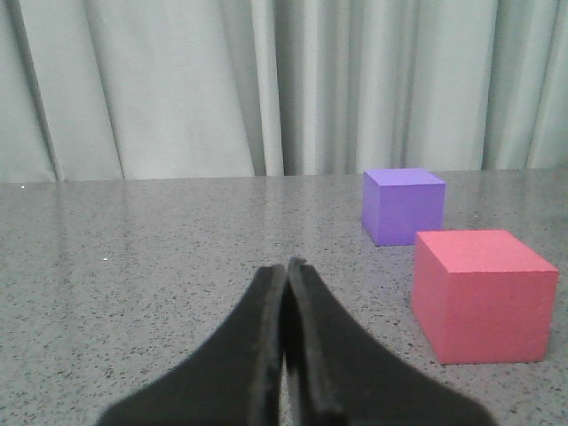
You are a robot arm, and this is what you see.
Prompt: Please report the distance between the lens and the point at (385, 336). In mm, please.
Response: 278

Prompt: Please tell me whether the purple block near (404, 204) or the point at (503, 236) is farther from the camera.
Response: purple block near (404, 204)

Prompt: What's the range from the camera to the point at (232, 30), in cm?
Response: 61.3

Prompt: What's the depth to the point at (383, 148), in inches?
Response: 26.4

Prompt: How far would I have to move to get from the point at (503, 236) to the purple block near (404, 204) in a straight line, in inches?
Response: 4.9

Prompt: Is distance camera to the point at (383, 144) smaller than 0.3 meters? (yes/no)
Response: no

